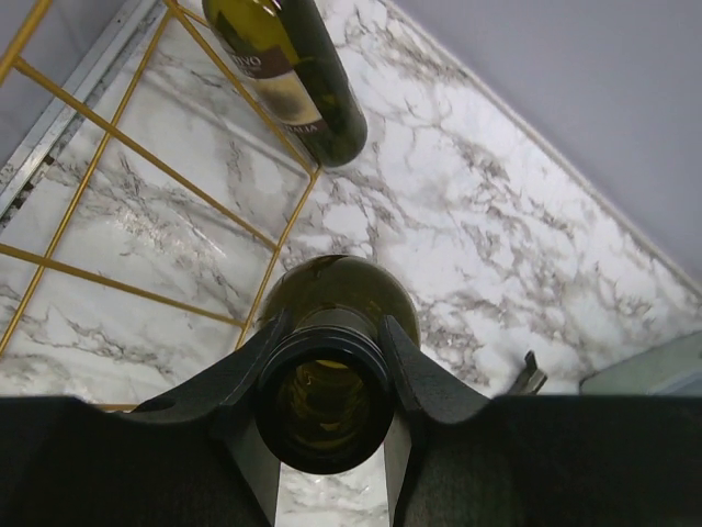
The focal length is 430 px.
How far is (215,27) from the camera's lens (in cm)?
29.2

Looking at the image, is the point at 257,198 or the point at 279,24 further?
the point at 257,198

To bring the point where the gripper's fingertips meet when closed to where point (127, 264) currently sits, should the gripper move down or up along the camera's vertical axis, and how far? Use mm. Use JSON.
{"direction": "up", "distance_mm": 23}

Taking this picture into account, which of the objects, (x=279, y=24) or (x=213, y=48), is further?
(x=213, y=48)

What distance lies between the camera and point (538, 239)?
604 mm

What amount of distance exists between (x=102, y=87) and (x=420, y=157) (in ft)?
1.139

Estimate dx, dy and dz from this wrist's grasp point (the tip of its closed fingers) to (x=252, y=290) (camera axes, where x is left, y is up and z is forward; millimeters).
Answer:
(99, -4, 299)

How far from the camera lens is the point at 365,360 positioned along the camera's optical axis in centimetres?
10.1

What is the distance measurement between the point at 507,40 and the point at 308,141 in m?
0.282

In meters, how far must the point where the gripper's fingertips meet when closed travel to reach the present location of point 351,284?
0.027

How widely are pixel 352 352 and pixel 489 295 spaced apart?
50.1 cm

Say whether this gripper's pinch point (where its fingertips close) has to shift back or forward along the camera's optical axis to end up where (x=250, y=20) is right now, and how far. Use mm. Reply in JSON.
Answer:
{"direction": "forward", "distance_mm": 133}

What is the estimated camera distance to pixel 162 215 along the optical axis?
1.361ft

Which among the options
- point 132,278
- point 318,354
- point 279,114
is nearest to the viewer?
point 318,354

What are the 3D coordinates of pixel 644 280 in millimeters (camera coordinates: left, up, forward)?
(-474, -19, 696)

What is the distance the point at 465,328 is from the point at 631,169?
1.069ft

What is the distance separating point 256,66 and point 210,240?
18.6cm

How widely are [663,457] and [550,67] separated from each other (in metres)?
0.572

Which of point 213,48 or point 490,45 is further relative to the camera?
point 490,45

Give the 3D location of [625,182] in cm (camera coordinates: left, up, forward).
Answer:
(-39.7, 12.6, 62.4)

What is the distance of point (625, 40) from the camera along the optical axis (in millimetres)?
429

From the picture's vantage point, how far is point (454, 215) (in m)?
0.549

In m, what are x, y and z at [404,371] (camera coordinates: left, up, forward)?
(-0.011, -0.023, 0.096)

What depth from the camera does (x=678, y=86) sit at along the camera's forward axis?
1.467ft

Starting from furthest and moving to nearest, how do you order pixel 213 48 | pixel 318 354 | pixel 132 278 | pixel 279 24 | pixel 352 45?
pixel 352 45
pixel 213 48
pixel 132 278
pixel 279 24
pixel 318 354

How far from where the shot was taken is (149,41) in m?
0.411

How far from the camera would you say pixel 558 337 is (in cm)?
62.1
